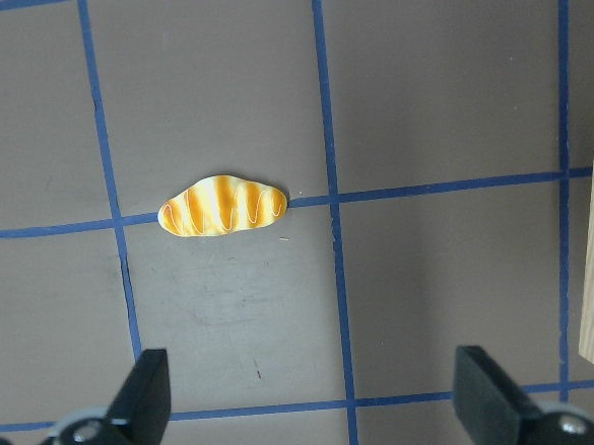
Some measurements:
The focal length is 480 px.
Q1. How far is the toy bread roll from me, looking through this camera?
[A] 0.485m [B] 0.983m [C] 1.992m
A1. A

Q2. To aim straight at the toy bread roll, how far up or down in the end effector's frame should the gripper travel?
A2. 0.008m up

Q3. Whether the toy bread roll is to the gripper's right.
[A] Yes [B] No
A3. B

